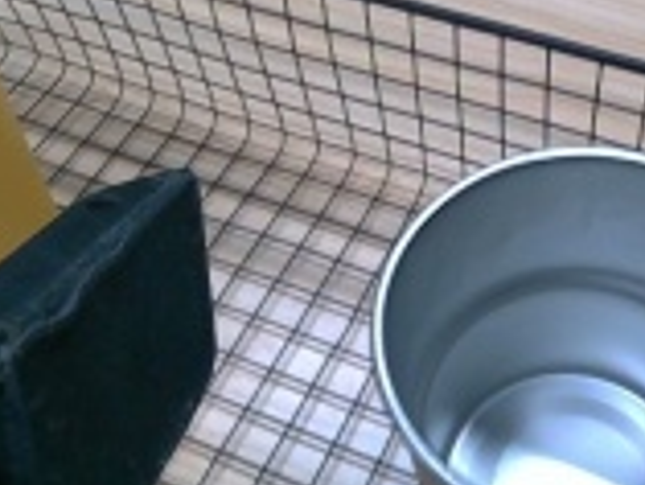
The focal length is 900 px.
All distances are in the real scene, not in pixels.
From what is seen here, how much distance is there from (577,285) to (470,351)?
30mm

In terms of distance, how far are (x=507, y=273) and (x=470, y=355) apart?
26 mm

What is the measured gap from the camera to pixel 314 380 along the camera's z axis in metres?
0.249

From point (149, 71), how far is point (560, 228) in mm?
194

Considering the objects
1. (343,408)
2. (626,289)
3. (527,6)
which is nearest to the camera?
(626,289)

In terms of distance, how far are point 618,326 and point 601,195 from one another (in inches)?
1.79

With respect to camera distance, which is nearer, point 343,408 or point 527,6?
point 343,408

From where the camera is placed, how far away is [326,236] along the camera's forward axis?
0.915 ft

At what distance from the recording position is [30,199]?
0.782 feet

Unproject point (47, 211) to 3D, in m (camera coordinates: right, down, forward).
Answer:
(-0.069, -0.009, 0.249)

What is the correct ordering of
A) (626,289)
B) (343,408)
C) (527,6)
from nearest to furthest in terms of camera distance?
1. (626,289)
2. (343,408)
3. (527,6)

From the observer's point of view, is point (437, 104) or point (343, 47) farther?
point (343, 47)

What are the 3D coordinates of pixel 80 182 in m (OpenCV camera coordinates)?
(-0.076, -0.020, 0.309)

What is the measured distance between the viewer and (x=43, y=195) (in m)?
0.248

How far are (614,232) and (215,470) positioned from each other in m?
0.119

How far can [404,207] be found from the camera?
0.920 ft

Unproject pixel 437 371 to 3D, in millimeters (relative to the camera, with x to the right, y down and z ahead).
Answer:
(27, 29, 203)

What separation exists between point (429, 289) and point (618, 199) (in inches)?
1.72

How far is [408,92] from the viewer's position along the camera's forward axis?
0.312 metres

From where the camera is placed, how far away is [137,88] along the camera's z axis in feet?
1.092

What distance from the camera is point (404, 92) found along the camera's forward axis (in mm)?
313

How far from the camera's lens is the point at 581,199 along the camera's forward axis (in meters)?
0.182
